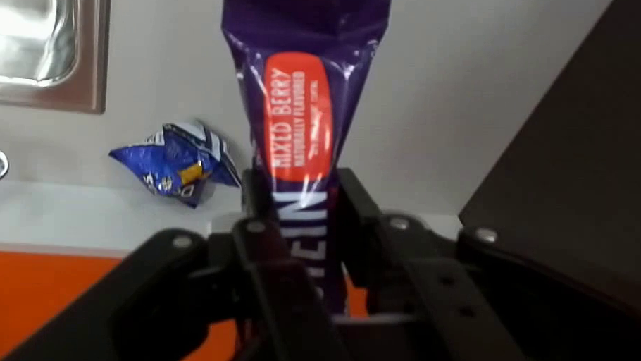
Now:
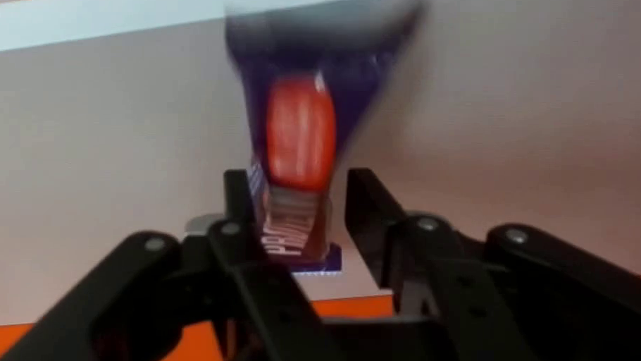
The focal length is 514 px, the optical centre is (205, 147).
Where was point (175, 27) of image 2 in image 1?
out of view
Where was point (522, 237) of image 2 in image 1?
on the gripper
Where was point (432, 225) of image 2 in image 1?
on the gripper
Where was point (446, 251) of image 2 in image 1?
on the gripper
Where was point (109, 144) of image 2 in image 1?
out of view
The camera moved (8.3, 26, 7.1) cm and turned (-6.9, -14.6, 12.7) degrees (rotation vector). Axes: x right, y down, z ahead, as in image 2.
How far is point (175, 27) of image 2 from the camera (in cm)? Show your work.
Same point in image 1: out of view, so can't triangulate
Depth ≈ 14.6 cm
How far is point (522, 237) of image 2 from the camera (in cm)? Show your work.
Same point in image 1: it moves with the camera, so can't triangulate
Depth ≈ 11.9 cm
